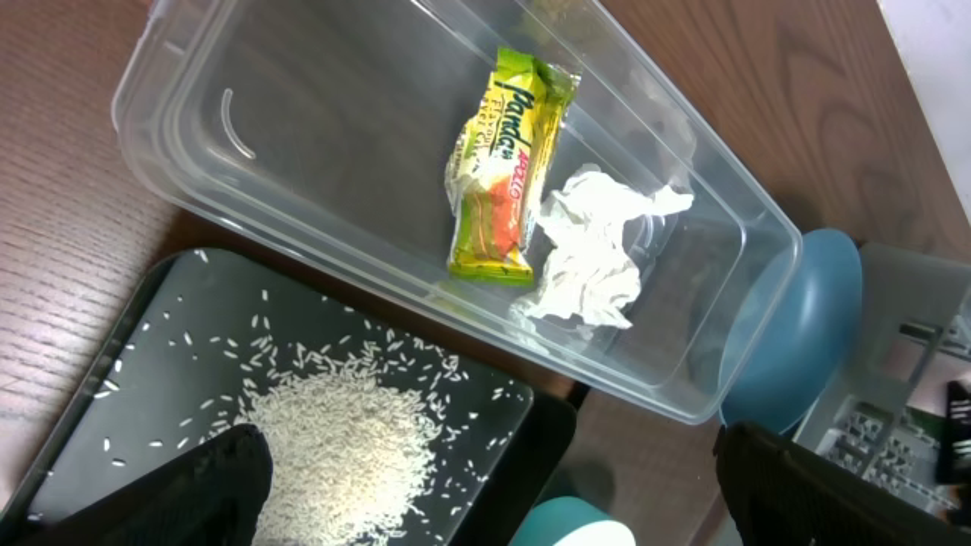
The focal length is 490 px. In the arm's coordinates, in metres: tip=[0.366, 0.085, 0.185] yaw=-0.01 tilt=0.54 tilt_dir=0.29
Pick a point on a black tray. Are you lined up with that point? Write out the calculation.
Black tray: pixel (197, 298)
Where the gripper would land: (308, 245)
Offset right in the image ≈ -0.052 m
Offset up in the image ≈ -0.023 m
Image right, in the arm's axes = (cos(yaw), sin(yaw)) = (cos(-0.01), sin(-0.01)) = (1.000, -0.010)
Image up, in the arm's axes = (-sin(yaw), cos(yaw)) = (0.010, 1.000)
Move = offset right × image right + offset up × image up = -0.052 × (1.000, -0.010) + (-0.023) × (0.010, 1.000) = (-0.052, -0.022) m
Target = tip + move = (0.366, 0.085) + (-0.052, -0.022) = (0.314, 0.063) m
Length of the move = √((-0.052)² + (-0.022)²) = 0.056 m
Lined up (within 0.02 m)? 0.056 ≥ 0.02, so no
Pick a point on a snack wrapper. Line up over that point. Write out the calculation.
Snack wrapper: pixel (501, 158)
Where the gripper would land: (308, 245)
Offset right in the image ≈ 0.092 m
Offset up in the image ≈ 0.042 m
Image right, in the arm's axes = (cos(yaw), sin(yaw)) = (cos(-0.01), sin(-0.01)) = (1.000, -0.010)
Image up, in the arm's axes = (-sin(yaw), cos(yaw)) = (0.010, 1.000)
Move = offset right × image right + offset up × image up = 0.092 × (1.000, -0.010) + 0.042 × (0.010, 1.000) = (0.092, 0.041) m
Target = tip + move = (0.366, 0.085) + (0.092, 0.041) = (0.458, 0.126) m
Length of the move = √(0.092² + 0.041²) = 0.101 m
Already lined up (within 0.02 m)? 0.101 ≥ 0.02, so no
